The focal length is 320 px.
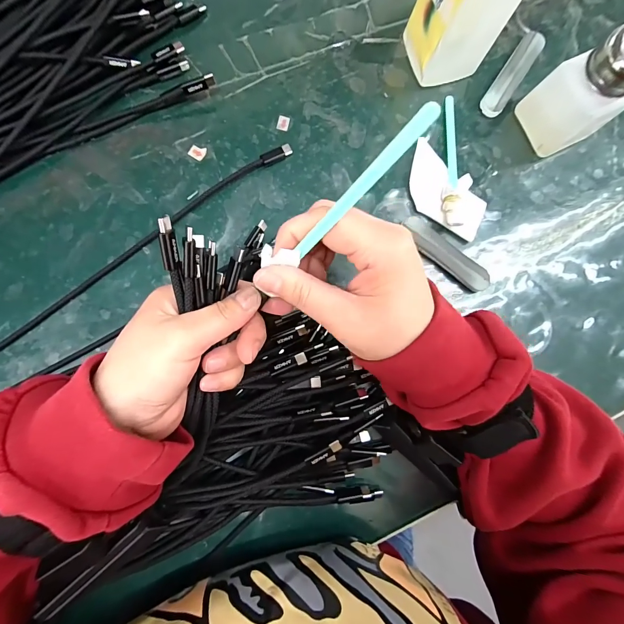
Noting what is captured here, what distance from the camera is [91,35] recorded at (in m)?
0.24

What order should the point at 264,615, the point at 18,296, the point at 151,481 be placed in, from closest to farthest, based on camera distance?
1. the point at 151,481
2. the point at 264,615
3. the point at 18,296

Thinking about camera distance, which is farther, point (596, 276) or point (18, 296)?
point (596, 276)

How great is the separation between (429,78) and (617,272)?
231 mm

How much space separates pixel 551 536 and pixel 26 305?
39.6 cm

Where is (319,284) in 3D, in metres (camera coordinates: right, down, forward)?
(0.004, -0.014, 0.163)

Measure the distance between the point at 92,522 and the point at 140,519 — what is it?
3.1cm

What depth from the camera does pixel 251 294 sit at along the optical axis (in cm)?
18.7

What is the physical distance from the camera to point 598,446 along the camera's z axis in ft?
0.63

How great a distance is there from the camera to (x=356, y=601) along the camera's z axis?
18.3 cm

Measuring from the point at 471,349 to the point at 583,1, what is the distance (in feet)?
1.20

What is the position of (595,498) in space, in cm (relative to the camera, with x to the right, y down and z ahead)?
(16.6, 10.9, 19.0)

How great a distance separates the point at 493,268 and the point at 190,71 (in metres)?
0.30

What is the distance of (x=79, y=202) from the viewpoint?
255 millimetres

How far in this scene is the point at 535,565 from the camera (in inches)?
8.08

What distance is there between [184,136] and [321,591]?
337 millimetres

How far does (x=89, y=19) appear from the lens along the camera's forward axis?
244 mm

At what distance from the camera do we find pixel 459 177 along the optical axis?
265 millimetres

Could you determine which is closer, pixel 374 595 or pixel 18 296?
pixel 374 595

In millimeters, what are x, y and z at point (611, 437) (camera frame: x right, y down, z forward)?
(178, 74, 192)

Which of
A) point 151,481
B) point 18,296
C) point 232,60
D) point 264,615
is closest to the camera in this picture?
point 151,481

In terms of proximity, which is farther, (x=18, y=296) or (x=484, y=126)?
(x=484, y=126)

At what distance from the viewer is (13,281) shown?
24.6 cm
